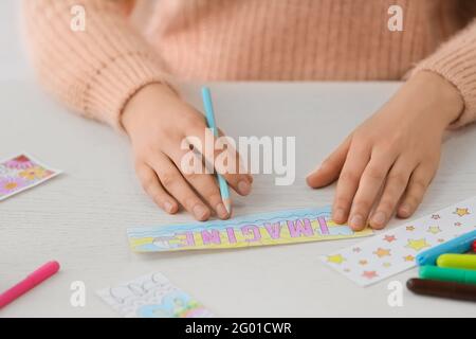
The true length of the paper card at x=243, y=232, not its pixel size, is 179 mm.
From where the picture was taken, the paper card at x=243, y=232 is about 869 mm away.
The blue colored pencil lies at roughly 952 mm from the camera.
